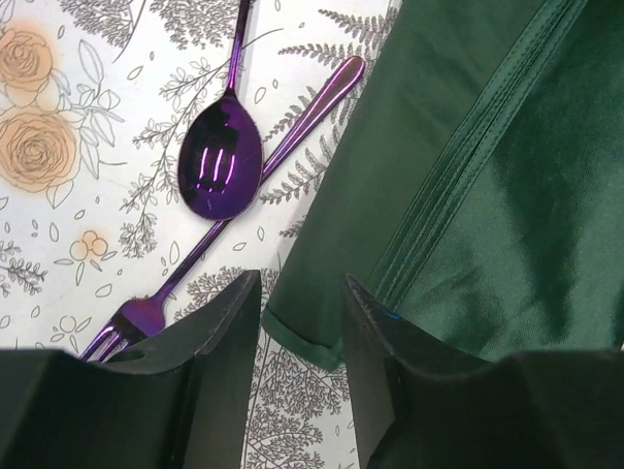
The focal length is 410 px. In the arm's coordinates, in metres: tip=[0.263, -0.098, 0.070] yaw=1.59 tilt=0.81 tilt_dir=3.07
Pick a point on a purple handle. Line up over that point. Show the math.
Purple handle: pixel (346, 76)
Spot straight below the gripper: (292, 268)
Error right in the image ≈ 0.027 m
Error up in the image ≈ 0.092 m
Image right, in the arm's axes = (cos(yaw), sin(yaw)) = (cos(1.59), sin(1.59)) = (-0.019, 1.000)
Image up, in the arm's axes = (-sin(yaw), cos(yaw)) = (-1.000, -0.019)
Move = error right × image right + error up × image up = 0.027 × (-0.019, 1.000) + 0.092 × (-1.000, -0.019) = (-0.093, 0.025) m
New position = tip + move = (0.263, -0.098) + (-0.093, 0.025) = (0.170, -0.073) m
Distance to move = √((-0.093)² + 0.025²) = 0.096 m
Lined up to begin with (within 0.02 m)? 0.096 ≥ 0.02, so no
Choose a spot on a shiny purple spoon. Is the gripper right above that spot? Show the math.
Shiny purple spoon: pixel (220, 164)
Spot straight below the gripper: (292, 268)
Error right in the image ≈ -0.033 m
Error up in the image ≈ 0.046 m
Image right, in the arm's axes = (cos(yaw), sin(yaw)) = (cos(1.59), sin(1.59)) = (-0.019, 1.000)
Image up, in the arm's axes = (-sin(yaw), cos(yaw)) = (-1.000, -0.019)
Move = error right × image right + error up × image up = -0.033 × (-0.019, 1.000) + 0.046 × (-1.000, -0.019) = (-0.045, -0.034) m
New position = tip + move = (0.263, -0.098) + (-0.045, -0.034) = (0.218, -0.132) m
Distance to move = √((-0.045)² + (-0.034)²) = 0.056 m
Lined up (within 0.02 m)? 0.056 ≥ 0.02, so no
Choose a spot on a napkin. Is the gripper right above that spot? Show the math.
Napkin: pixel (479, 198)
Spot straight below the gripper: (292, 268)
Error right in the image ≈ 0.098 m
Error up in the image ≈ 0.032 m
Image right, in the arm's axes = (cos(yaw), sin(yaw)) = (cos(1.59), sin(1.59)) = (-0.019, 1.000)
Image up, in the arm's axes = (-sin(yaw), cos(yaw)) = (-1.000, -0.019)
Move = error right × image right + error up × image up = 0.098 × (-0.019, 1.000) + 0.032 × (-1.000, -0.019) = (-0.034, 0.097) m
New position = tip + move = (0.263, -0.098) + (-0.034, 0.097) = (0.229, -0.001) m
Distance to move = √((-0.034)² + 0.097²) = 0.103 m
Lined up (within 0.02 m)? 0.103 ≥ 0.02, so no
